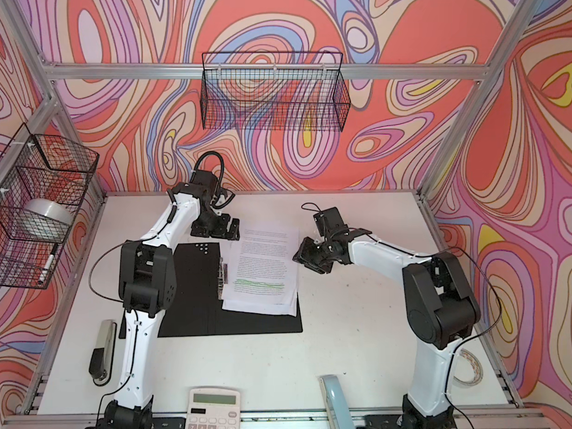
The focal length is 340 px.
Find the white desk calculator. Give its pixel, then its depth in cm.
(214, 414), 75.5 cm
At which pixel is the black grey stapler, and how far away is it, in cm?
(100, 365), 79.7 cm
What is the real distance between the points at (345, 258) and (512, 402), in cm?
55.5
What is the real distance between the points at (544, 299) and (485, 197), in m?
0.307
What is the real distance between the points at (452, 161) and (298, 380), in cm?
86.6
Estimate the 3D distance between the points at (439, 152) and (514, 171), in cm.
32.1
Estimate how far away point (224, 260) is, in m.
1.043
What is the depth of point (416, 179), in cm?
125.9
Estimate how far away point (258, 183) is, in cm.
126.4
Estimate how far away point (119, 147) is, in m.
1.127
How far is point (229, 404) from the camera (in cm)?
76.5
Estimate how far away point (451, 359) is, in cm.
57.1
